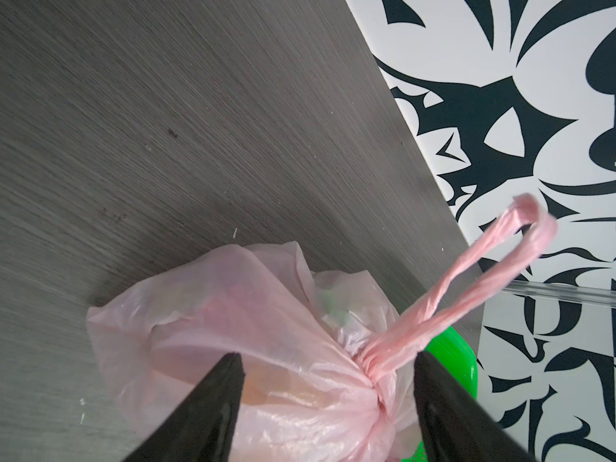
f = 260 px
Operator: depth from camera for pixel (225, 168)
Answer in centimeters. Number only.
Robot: 26.7
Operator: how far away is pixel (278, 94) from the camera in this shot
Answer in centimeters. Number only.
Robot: 30.6
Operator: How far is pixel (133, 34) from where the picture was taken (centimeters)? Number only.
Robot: 21.5
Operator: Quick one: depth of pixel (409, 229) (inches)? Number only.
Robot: 20.0
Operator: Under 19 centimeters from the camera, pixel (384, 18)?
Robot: nope
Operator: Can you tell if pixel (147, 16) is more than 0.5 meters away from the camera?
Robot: nope
